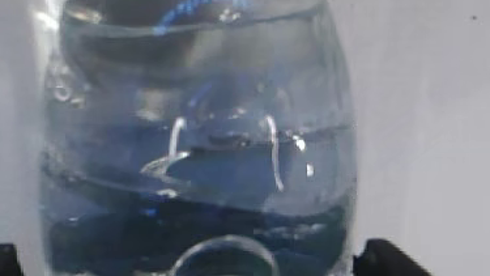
| the bottle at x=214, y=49 sideways correction | Right: 0.3 inches. |
| vertical gripper jog to the bottle in wrist frame | Up: 1.2 inches. |
| fingers to the bottle forward along the gripper's pointing direction | 1.5 inches. |
